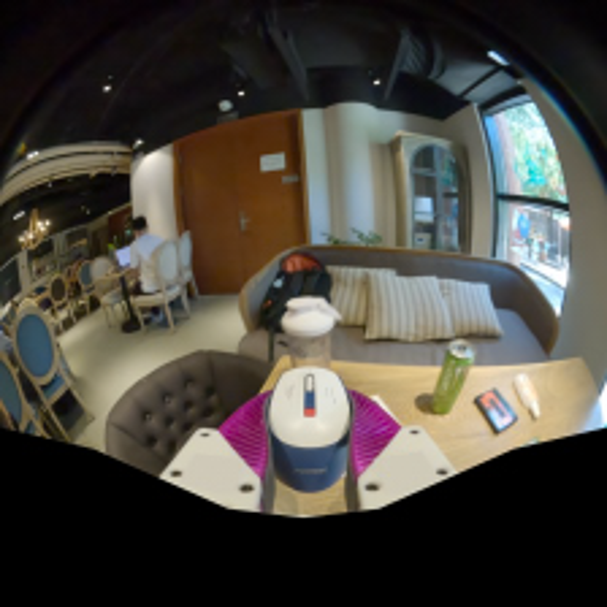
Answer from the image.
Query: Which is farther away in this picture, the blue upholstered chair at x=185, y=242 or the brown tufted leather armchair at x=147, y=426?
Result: the blue upholstered chair
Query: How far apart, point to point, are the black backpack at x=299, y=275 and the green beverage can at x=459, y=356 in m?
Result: 1.179 m
